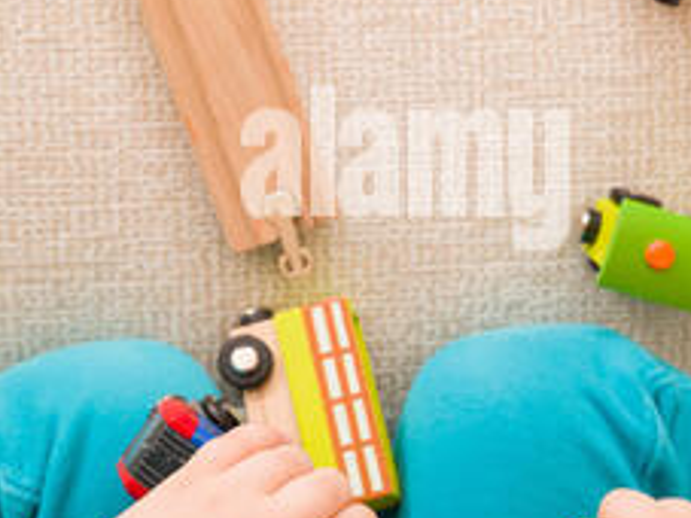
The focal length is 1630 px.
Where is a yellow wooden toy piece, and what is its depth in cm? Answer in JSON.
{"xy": [318, 391], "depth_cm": 55.5}
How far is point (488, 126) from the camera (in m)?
0.60
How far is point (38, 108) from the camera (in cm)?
57.5
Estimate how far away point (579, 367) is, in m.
0.56
